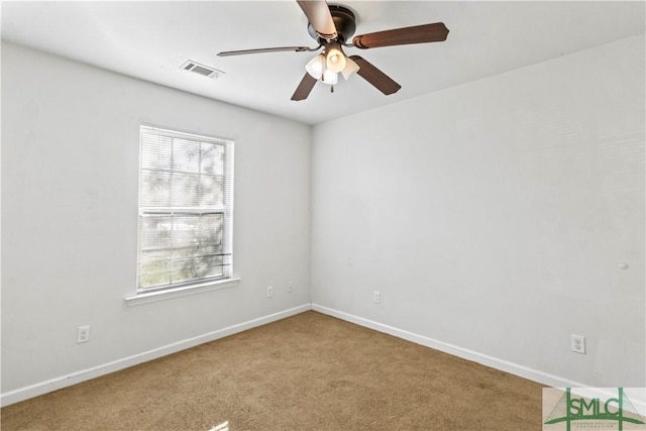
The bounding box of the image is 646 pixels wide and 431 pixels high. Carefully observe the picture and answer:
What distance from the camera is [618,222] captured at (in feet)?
7.23

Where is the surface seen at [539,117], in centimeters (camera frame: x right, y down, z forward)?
(169, -76, 251)

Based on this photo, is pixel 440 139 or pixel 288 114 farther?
pixel 288 114

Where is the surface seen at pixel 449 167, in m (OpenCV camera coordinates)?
(1.19, -0.45, 3.02)

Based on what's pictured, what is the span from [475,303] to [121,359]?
10.1 ft

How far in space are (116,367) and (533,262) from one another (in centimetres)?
348

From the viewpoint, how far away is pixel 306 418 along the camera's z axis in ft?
6.79

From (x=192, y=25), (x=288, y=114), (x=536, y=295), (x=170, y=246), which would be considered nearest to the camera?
(x=192, y=25)

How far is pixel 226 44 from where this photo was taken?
222cm

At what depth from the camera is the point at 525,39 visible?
217 cm

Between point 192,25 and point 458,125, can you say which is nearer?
point 192,25

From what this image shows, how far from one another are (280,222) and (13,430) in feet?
8.89

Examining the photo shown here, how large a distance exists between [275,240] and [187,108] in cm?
172

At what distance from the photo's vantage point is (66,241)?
2443mm

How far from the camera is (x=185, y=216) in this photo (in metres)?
3.18

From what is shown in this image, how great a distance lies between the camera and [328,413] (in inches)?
83.4

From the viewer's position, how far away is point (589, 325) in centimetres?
230

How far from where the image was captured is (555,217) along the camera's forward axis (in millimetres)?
2447

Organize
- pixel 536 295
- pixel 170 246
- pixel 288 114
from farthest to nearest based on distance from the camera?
1. pixel 288 114
2. pixel 170 246
3. pixel 536 295

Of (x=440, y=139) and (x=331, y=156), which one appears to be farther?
(x=331, y=156)

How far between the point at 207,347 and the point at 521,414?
262cm

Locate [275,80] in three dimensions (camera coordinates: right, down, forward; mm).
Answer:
(-420, -1184, 2822)

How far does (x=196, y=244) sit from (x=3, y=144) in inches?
63.0
